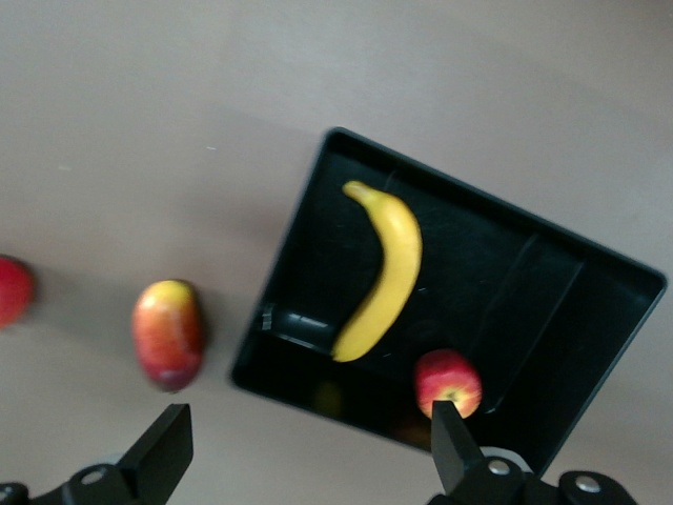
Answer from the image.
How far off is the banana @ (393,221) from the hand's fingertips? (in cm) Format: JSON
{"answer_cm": 25}
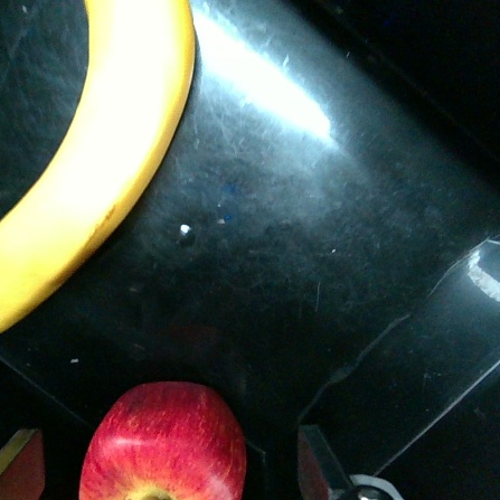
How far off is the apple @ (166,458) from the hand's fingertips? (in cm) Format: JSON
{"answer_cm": 1}
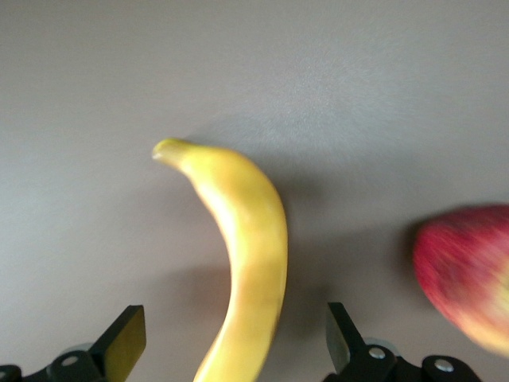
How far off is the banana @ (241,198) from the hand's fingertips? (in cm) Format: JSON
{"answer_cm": 6}
